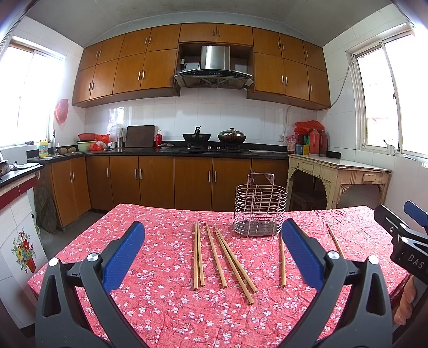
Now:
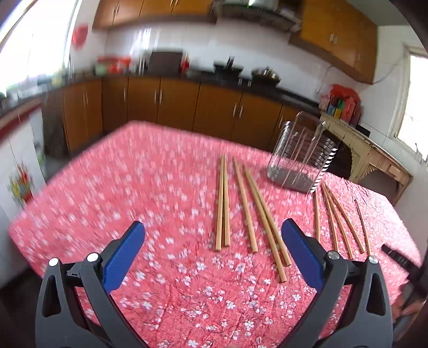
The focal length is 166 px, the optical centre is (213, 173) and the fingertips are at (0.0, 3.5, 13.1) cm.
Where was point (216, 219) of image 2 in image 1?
[193, 269]
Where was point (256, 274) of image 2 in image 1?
[228, 301]
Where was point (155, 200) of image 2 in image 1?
[147, 262]
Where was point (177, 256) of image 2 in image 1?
[167, 296]
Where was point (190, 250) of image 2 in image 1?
[176, 291]
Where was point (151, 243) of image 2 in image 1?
[147, 289]
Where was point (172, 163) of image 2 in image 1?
[157, 235]
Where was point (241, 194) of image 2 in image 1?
[212, 249]
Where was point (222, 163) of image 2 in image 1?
[196, 229]
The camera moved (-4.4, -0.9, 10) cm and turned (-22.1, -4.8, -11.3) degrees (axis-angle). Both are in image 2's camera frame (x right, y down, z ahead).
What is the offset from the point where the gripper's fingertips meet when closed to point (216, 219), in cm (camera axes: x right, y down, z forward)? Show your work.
Same point in image 1: (193, 269)
Lens distortion: too large to triangulate
Depth by eye ≈ 24.9 cm
Right of the camera ≈ 0.4 cm
Down from the camera ≈ 7.1 cm
Offset = (right, down, depth) - fingertips = (0.4, 7.1, 24.9) - (0.0, 3.5, 13.1) = (0.4, 3.6, 11.8) cm
If I closed now, would that point be between the fingertips? no
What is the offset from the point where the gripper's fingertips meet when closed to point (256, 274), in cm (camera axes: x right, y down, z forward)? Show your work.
Same point in image 1: (228, 301)
Lens distortion: too large to triangulate
Depth by eye ≈ 17.9 cm
Right of the camera ≈ 5.5 cm
Down from the camera ≈ 13.0 cm
Offset = (right, down, depth) - fingertips = (5.5, 13.0, 17.9) - (0.0, 3.5, 13.1) = (5.5, 9.5, 4.8) cm
If I closed now, would that point be between the fingertips? no
